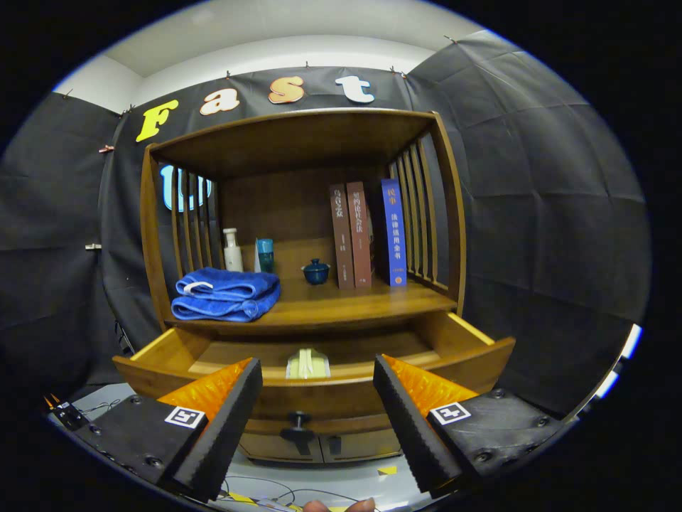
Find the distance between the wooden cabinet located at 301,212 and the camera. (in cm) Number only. 66.2
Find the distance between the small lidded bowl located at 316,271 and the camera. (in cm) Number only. 56.2
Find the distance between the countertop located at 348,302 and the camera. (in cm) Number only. 42.5
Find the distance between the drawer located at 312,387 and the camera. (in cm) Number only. 18.3
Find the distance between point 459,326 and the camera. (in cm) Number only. 31.5
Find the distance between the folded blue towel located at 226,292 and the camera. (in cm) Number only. 36.2
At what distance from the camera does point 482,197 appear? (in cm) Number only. 80.9
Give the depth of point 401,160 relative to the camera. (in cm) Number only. 54.4
